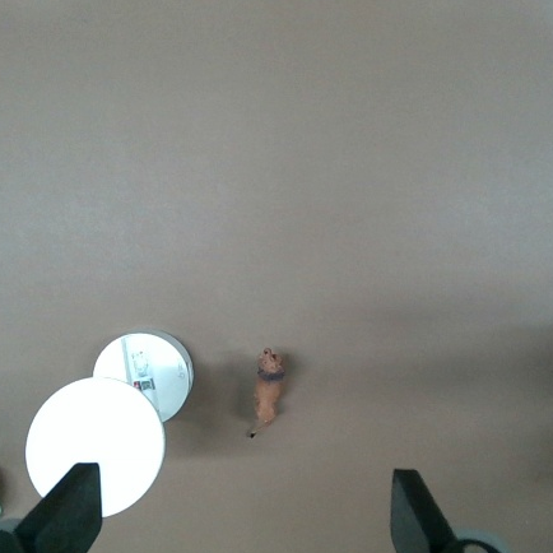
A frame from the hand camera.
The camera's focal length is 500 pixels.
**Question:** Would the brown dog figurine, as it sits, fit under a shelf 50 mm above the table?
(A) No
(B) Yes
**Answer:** (A) No

